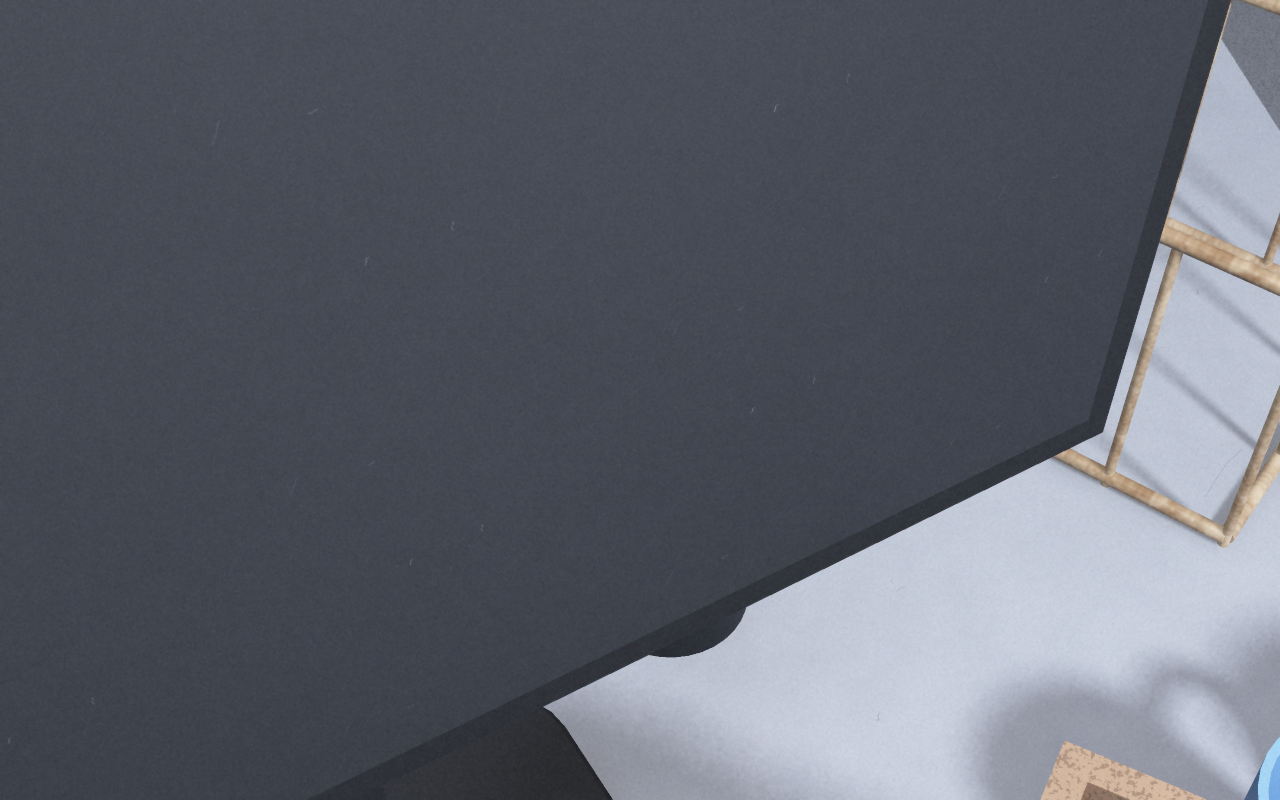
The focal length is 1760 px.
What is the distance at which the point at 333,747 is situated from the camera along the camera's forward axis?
0.432 meters

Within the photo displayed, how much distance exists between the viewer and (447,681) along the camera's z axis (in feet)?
1.441

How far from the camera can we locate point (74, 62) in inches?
10.70

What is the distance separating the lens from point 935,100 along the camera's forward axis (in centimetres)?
39.0

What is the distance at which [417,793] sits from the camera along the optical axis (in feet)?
1.953

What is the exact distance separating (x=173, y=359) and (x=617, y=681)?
0.346 metres

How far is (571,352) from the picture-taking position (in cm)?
38.1

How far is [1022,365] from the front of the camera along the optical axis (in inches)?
19.17

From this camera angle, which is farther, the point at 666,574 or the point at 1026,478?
the point at 1026,478

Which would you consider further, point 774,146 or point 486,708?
point 486,708

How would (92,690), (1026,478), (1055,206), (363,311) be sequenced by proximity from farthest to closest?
(1026,478) → (1055,206) → (92,690) → (363,311)

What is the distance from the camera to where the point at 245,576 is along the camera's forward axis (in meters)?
0.372

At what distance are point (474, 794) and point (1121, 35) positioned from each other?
33.2 cm

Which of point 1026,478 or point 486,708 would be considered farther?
point 1026,478

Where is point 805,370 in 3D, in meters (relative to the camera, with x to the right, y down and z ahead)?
(0.041, -0.007, 0.432)

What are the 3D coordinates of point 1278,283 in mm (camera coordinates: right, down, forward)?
(215, -39, 593)

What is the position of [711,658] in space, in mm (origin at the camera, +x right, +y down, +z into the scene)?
(26, 95, 648)

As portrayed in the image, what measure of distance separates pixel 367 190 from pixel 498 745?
1.077ft

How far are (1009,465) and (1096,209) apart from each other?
0.319 feet

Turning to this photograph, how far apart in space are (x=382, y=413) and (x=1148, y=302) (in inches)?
19.76

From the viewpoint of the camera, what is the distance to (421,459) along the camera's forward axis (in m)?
0.378

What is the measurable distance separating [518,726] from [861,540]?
0.169m

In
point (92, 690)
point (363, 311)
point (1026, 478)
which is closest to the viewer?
point (363, 311)
